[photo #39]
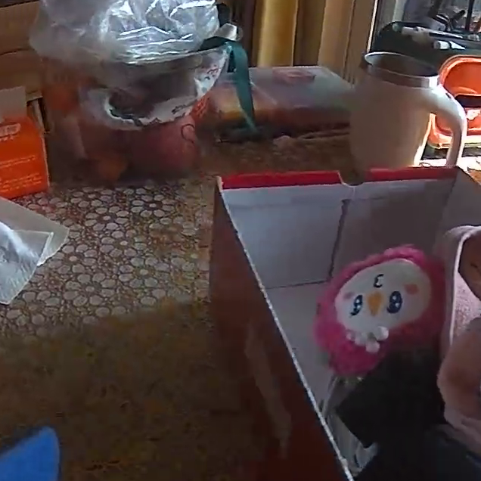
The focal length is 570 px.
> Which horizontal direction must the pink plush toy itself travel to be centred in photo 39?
Left.
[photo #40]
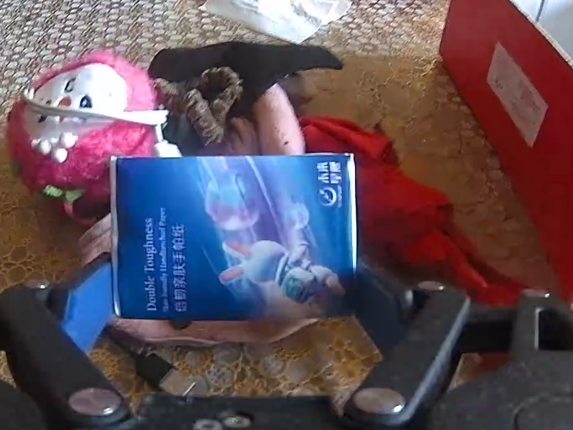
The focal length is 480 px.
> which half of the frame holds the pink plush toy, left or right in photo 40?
Left.
